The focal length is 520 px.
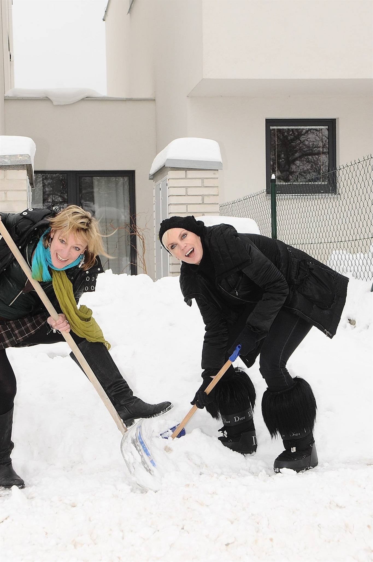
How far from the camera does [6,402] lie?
2.73 metres

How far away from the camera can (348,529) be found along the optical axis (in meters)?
2.14

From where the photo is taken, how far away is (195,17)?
287 inches

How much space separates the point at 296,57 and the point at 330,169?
205cm

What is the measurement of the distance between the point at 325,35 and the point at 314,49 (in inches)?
9.4

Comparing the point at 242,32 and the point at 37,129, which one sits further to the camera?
the point at 37,129

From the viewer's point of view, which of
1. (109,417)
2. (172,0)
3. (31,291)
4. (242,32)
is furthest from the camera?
(172,0)

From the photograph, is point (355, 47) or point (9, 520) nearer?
point (9, 520)

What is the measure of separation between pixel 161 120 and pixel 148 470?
7.77 m

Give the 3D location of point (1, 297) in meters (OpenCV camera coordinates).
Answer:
(-0.94, 0.08, 2.62)

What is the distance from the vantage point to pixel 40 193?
9.68 metres

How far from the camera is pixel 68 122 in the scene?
944 cm

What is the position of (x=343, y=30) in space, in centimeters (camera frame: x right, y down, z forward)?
(217, -347, 714)

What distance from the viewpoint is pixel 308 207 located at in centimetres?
794

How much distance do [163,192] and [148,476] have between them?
4342 millimetres

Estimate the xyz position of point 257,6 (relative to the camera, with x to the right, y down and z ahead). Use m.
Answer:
(0.96, -3.74, 7.04)

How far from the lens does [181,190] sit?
6008 millimetres

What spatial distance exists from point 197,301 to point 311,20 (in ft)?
19.0

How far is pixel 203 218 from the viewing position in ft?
17.7

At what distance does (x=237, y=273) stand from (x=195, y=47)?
561cm

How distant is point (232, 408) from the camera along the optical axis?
10.0ft

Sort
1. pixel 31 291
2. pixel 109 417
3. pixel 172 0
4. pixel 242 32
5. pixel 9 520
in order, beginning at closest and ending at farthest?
pixel 9 520, pixel 31 291, pixel 109 417, pixel 242 32, pixel 172 0

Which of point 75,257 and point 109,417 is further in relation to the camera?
point 109,417
